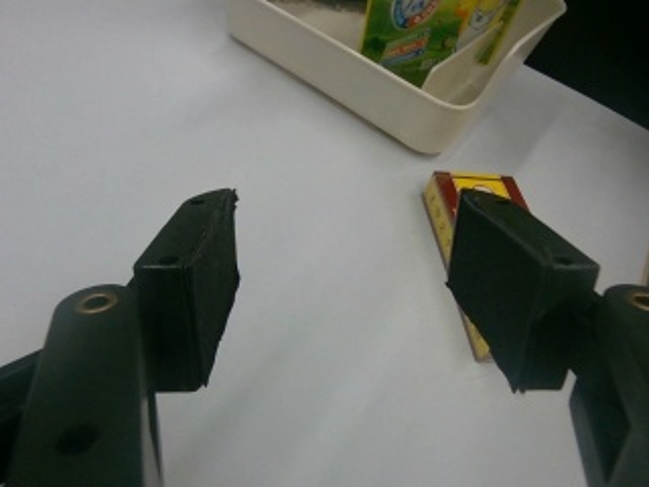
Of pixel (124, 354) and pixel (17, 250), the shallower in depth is pixel (124, 354).
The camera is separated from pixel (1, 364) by 0.182 m.
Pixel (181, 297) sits 0.077 m from the camera.
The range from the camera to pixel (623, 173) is 0.378 m.
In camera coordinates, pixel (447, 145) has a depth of 0.320 m.
